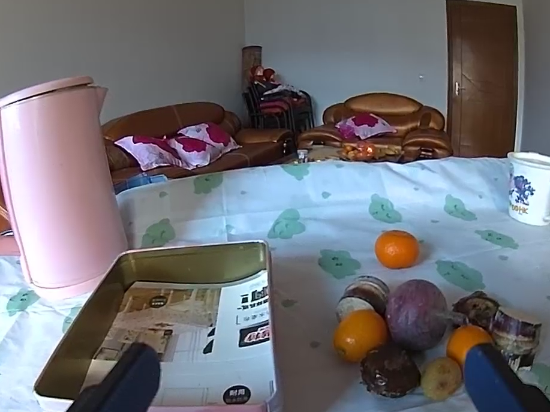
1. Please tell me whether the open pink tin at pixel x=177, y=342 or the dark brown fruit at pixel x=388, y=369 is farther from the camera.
the open pink tin
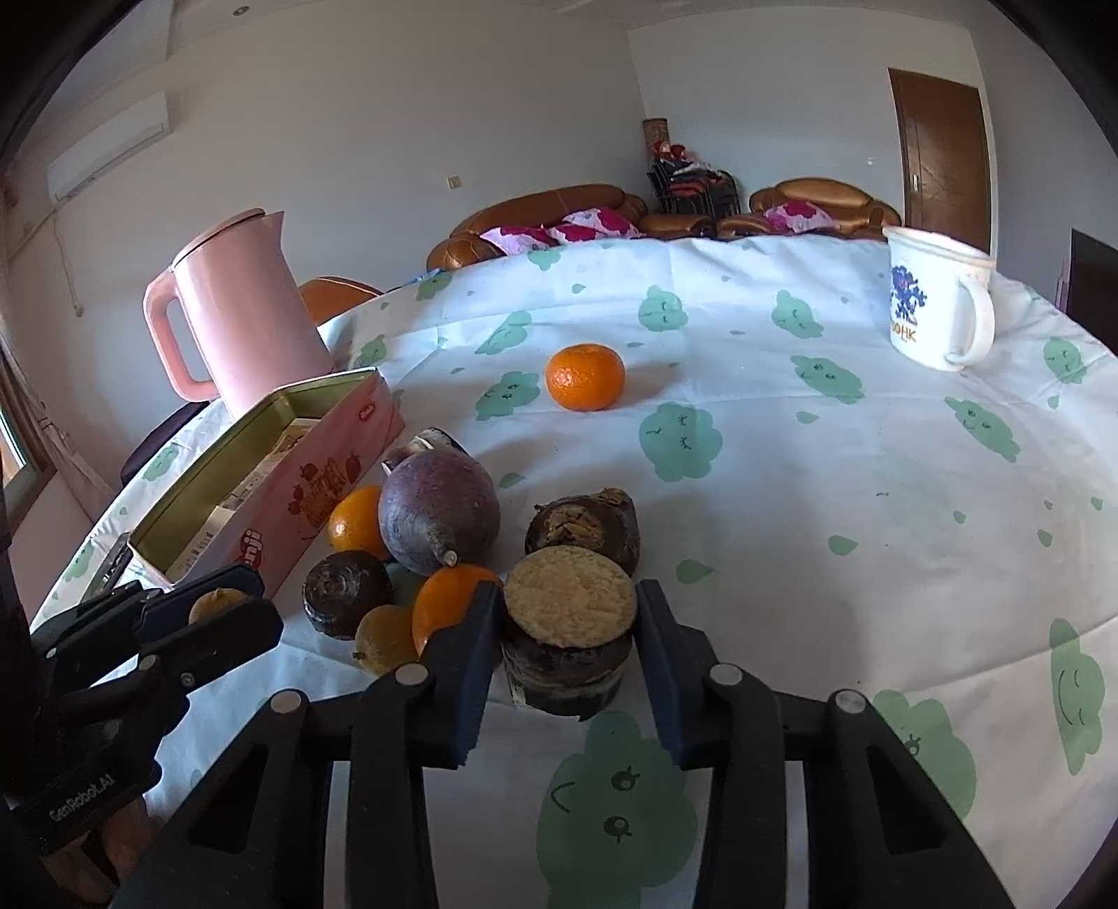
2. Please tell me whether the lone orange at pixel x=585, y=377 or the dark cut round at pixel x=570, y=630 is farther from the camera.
the lone orange
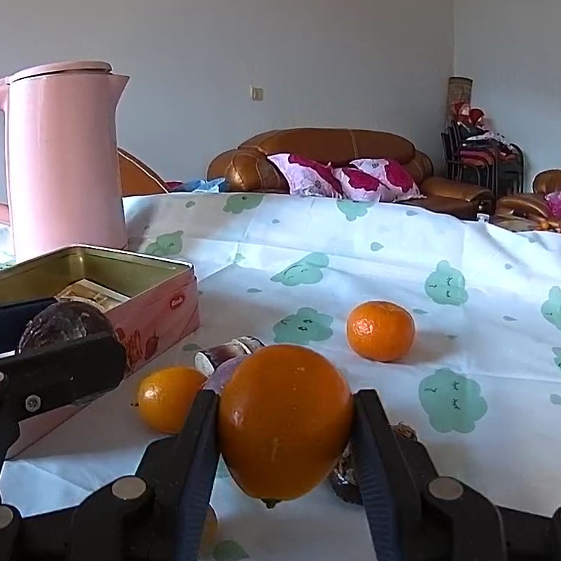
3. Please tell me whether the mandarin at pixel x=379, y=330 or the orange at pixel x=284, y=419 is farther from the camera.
the mandarin
